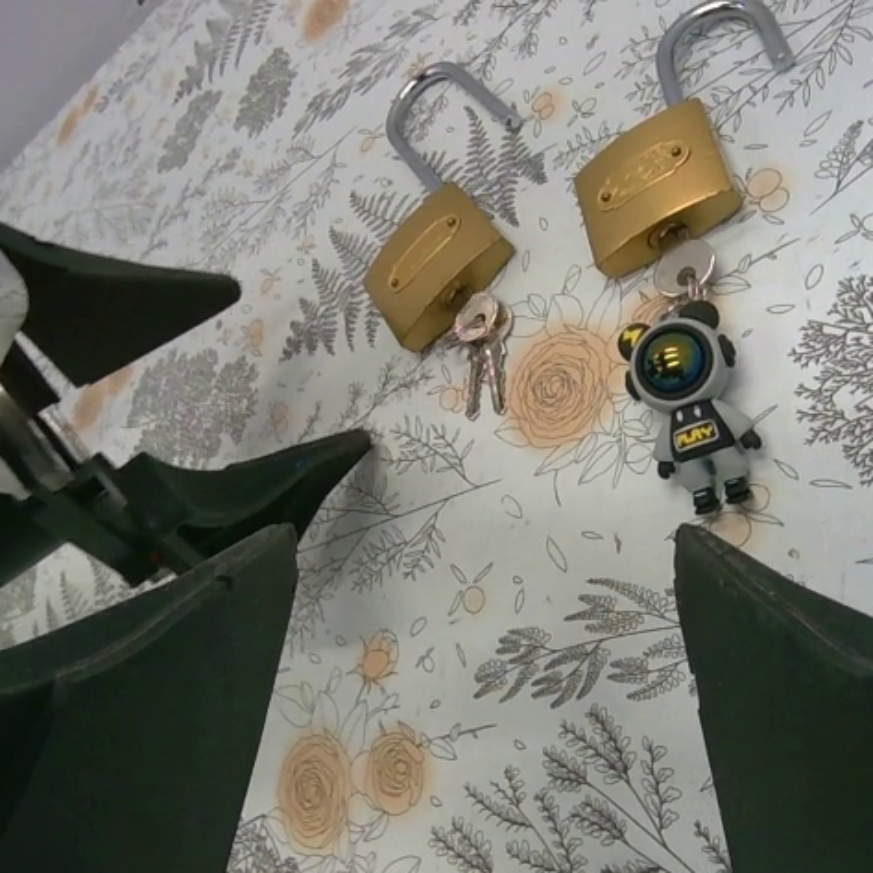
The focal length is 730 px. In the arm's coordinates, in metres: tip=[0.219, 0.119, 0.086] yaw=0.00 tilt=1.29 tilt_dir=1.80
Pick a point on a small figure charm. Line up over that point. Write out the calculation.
Small figure charm: pixel (680, 358)
Where the gripper would land: (649, 590)
Offset right in the picture ~ 0.023 m
Offset up in the picture ~ 0.058 m
Picture right, in the arm's axes = (cos(yaw), sin(yaw)) = (cos(0.00), sin(0.00)) = (1.000, 0.000)
Picture up, in the arm's axes = (-sin(yaw), cos(yaw)) = (0.000, 1.000)
Move = offset right * picture right + offset up * picture up = 0.023 * (1.000, 0.000) + 0.058 * (0.000, 1.000) = (0.023, 0.058) m
New position = tip + move = (0.219, 0.119) + (0.023, 0.058) = (0.242, 0.177) m
Distance to move = sqrt(0.023**2 + 0.058**2) = 0.062 m
Lined up already (within 0.02 m)? 0.062 >= 0.02, so no
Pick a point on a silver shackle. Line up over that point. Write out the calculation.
Silver shackle: pixel (438, 72)
Where the gripper would land: (649, 590)
Offset right in the picture ~ -0.083 m
Offset up in the picture ~ 0.241 m
Picture right, in the arm's axes = (cos(yaw), sin(yaw)) = (cos(0.00), sin(0.00)) = (1.000, 0.000)
Picture up, in the arm's axes = (-sin(yaw), cos(yaw)) = (0.000, 1.000)
Move = offset right * picture right + offset up * picture up = -0.083 * (1.000, 0.000) + 0.241 * (0.000, 1.000) = (-0.083, 0.241) m
New position = tip + move = (0.219, 0.119) + (-0.083, 0.241) = (0.136, 0.360) m
Distance to move = sqrt((-0.083)**2 + 0.241**2) = 0.255 m
Lined up already (within 0.02 m)? 0.255 >= 0.02, so no
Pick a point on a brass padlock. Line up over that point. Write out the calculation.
Brass padlock: pixel (659, 185)
Where the gripper would land: (649, 590)
Offset right in the picture ~ 0.021 m
Offset up in the picture ~ 0.120 m
Picture right, in the arm's axes = (cos(yaw), sin(yaw)) = (cos(0.00), sin(0.00)) = (1.000, 0.000)
Picture up, in the arm's axes = (-sin(yaw), cos(yaw)) = (0.000, 1.000)
Move = offset right * picture right + offset up * picture up = 0.021 * (1.000, 0.000) + 0.120 * (0.000, 1.000) = (0.021, 0.120) m
New position = tip + move = (0.219, 0.119) + (0.021, 0.120) = (0.240, 0.239) m
Distance to move = sqrt(0.021**2 + 0.120**2) = 0.122 m
Lined up already (within 0.02 m)? 0.122 >= 0.02, so no
